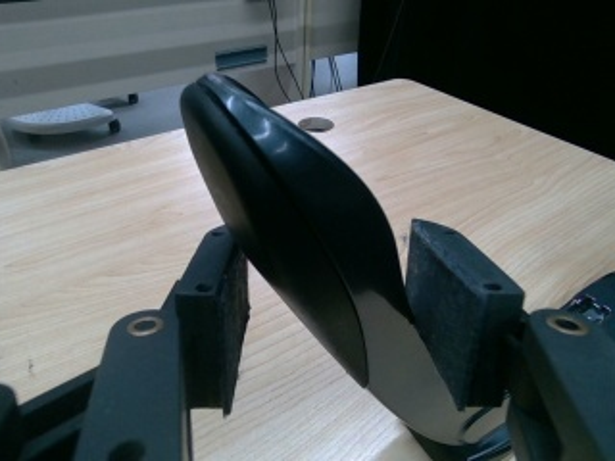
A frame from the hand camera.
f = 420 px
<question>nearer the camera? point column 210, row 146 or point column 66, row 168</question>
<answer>point column 210, row 146</answer>
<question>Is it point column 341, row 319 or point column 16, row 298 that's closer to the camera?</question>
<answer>point column 341, row 319</answer>
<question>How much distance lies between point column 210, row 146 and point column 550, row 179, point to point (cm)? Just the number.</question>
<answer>49.9</answer>
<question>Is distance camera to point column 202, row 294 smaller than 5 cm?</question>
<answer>No.</answer>
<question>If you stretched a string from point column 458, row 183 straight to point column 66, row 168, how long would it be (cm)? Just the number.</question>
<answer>44.5</answer>
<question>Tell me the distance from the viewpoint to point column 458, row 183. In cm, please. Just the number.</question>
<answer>46.7</answer>
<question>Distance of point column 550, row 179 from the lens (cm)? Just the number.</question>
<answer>48.0</answer>
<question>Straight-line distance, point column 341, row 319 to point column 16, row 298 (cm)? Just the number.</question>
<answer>32.8</answer>
